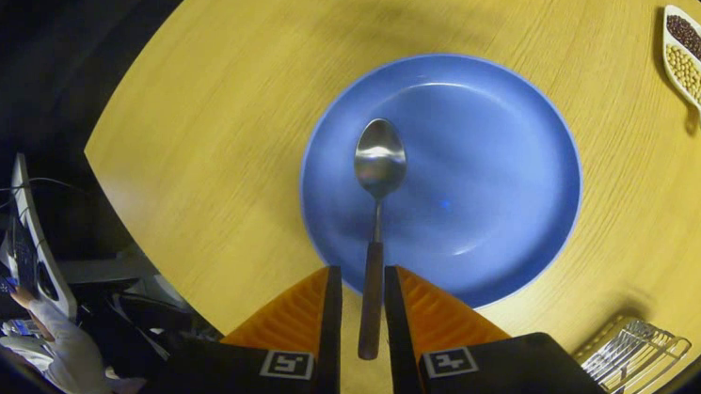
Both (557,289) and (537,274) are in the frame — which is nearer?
(537,274)

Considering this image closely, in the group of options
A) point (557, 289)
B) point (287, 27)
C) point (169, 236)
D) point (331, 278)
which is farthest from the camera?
point (169, 236)

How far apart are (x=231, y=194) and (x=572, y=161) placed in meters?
0.29

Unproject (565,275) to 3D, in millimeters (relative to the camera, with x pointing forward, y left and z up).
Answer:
(194, -166, -79)

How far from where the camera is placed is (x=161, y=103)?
0.31 meters

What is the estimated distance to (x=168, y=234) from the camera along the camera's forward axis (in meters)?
0.29

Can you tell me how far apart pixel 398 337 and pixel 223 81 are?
31.1cm

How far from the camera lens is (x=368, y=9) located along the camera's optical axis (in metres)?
0.25

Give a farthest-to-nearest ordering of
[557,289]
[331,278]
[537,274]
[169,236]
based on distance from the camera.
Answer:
1. [169,236]
2. [557,289]
3. [537,274]
4. [331,278]

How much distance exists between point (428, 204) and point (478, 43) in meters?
0.17

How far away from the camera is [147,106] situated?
318mm

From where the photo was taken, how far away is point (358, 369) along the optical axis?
23.5cm

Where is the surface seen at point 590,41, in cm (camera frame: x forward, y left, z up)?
(18.6, -22.7, 15.6)

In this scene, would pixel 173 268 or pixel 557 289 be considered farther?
pixel 173 268

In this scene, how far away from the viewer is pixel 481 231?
0.21 metres

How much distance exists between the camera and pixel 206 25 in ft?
0.99

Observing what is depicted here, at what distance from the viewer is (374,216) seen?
22.6 centimetres

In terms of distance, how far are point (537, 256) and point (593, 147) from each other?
113 mm

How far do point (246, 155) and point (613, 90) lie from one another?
0.35m

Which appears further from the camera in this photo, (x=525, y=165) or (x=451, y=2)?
(x=451, y=2)

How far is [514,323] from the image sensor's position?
7.99 inches

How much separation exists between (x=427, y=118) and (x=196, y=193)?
23.4 cm

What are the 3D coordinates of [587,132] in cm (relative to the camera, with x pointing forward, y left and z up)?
(19.2, -19.3, 5.2)
